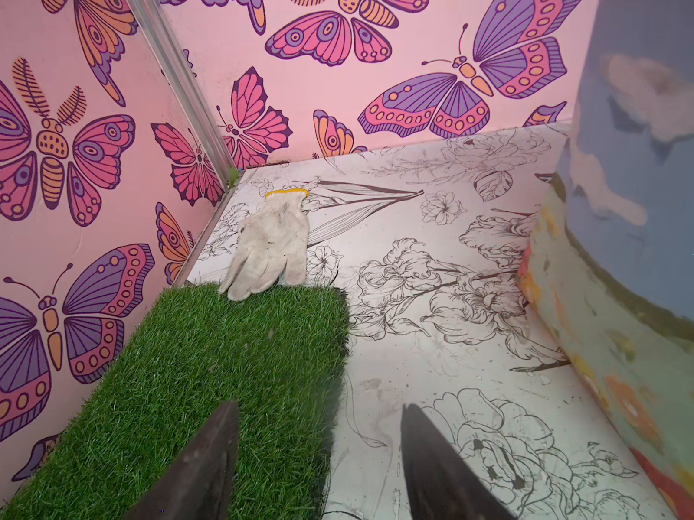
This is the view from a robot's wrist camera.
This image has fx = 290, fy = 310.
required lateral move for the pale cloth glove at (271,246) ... Left
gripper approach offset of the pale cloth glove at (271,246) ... 32 cm
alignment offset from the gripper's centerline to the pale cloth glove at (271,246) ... 7 cm left / 9 cm down
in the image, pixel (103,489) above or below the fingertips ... Below
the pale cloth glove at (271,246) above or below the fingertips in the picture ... Above
